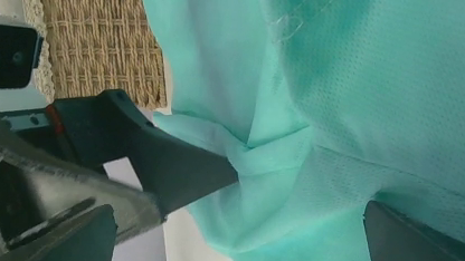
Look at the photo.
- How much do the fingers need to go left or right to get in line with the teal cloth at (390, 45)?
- Right: 45 millimetres.
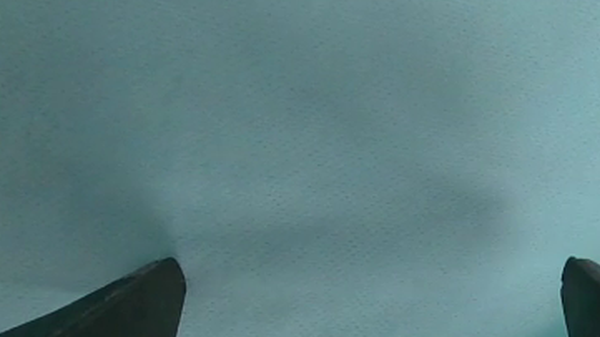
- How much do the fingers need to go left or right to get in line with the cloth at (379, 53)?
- Right: 6 millimetres.
